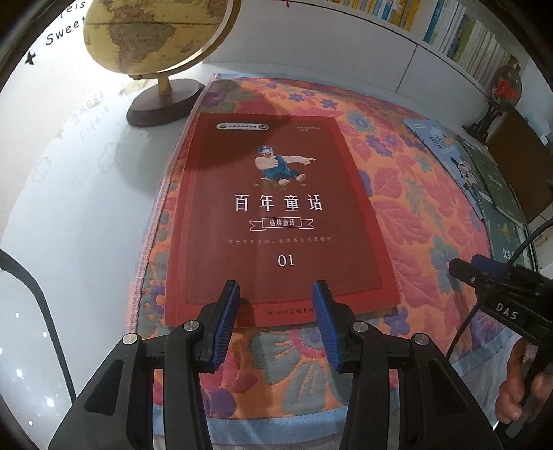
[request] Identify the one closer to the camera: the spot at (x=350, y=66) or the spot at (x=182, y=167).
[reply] The nearer one is the spot at (x=182, y=167).
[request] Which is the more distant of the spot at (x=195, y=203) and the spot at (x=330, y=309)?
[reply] The spot at (x=195, y=203) is deeper.
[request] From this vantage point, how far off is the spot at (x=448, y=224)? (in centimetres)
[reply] Its depth is about 19.0 cm.
